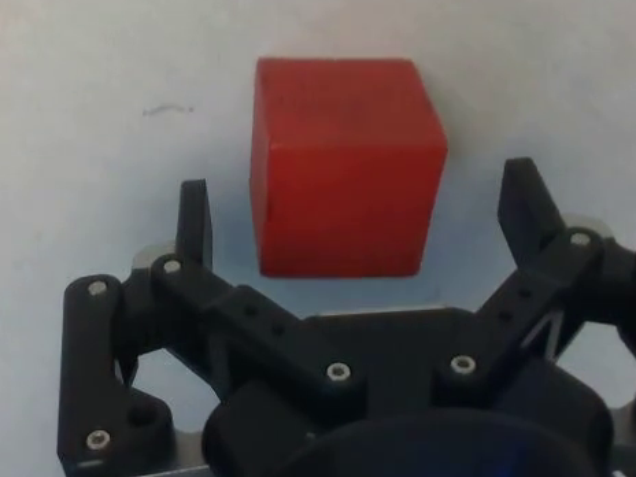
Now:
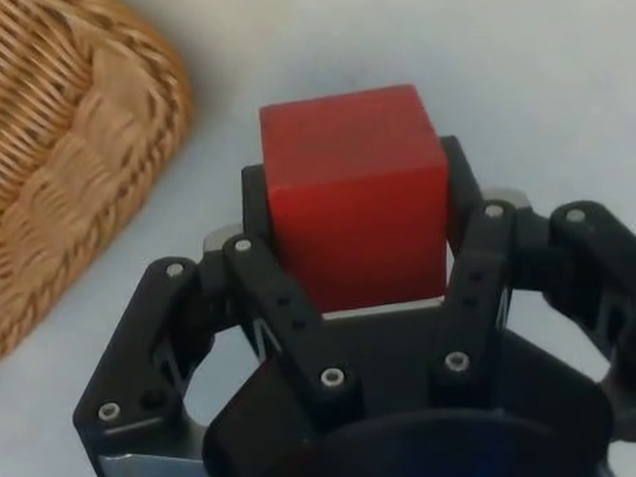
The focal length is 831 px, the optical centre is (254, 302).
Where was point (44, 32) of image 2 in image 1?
out of view
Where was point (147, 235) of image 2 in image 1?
out of view
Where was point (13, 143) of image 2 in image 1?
out of view
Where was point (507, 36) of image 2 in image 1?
out of view
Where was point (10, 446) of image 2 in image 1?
out of view
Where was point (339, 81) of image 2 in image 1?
out of view
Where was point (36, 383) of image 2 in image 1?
out of view
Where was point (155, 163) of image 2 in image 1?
out of view
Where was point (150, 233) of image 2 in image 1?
out of view
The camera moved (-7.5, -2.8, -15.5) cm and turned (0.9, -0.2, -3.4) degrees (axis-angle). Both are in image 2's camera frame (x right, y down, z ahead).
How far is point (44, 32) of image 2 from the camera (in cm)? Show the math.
In image 1: out of view, so can't triangulate
Depth ≈ 33.4 cm
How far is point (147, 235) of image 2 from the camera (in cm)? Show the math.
In image 1: out of view, so can't triangulate
Depth ≈ 41.3 cm
